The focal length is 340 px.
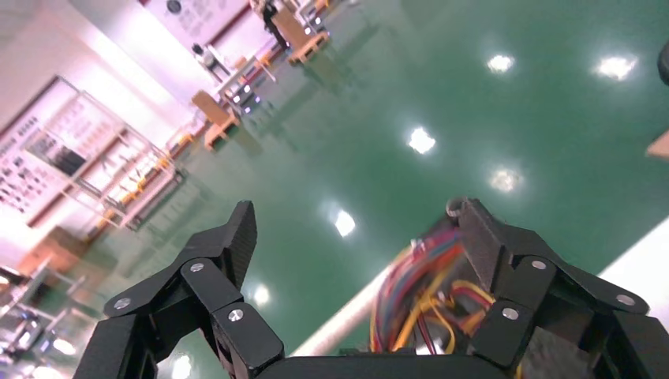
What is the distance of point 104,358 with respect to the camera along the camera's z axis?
7.7cm

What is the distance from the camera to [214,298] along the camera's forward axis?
0.311ft

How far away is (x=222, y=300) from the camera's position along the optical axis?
0.308 feet

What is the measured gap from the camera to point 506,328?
0.082 meters
